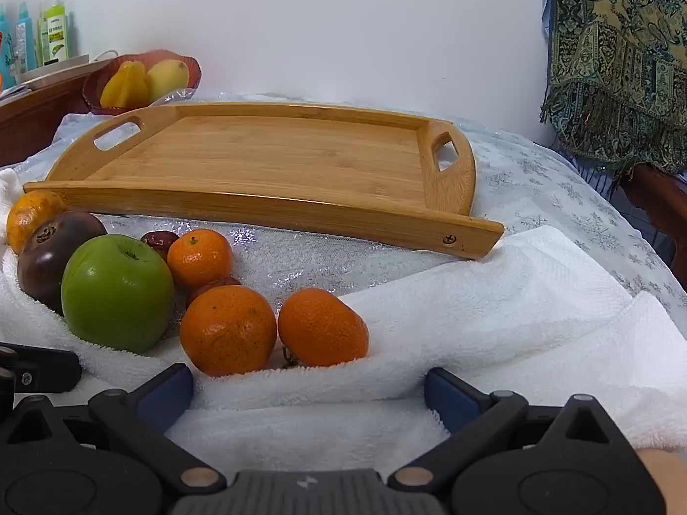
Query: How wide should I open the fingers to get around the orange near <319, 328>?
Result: ~38 mm
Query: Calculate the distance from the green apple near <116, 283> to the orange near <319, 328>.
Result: ~88 mm
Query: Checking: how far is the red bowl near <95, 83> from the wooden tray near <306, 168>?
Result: ~522 mm
